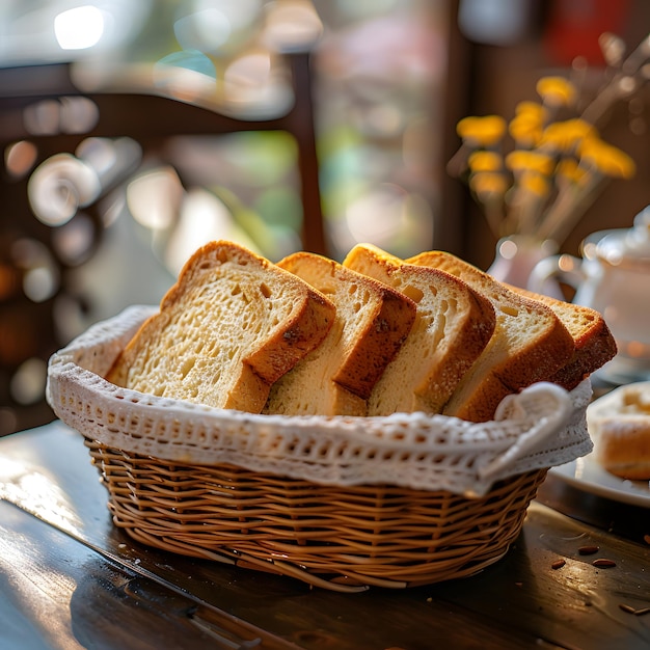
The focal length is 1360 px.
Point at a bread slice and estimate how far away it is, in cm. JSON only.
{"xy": [225, 330], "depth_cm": 76.5}
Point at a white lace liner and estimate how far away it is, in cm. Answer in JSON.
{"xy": [317, 438], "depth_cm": 63.7}
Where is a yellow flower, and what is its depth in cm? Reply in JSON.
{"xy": [567, 134], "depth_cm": 108.9}
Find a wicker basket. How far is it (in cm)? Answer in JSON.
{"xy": [293, 500], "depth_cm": 66.1}
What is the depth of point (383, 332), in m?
0.716
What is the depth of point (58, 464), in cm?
82.8
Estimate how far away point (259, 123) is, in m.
1.508
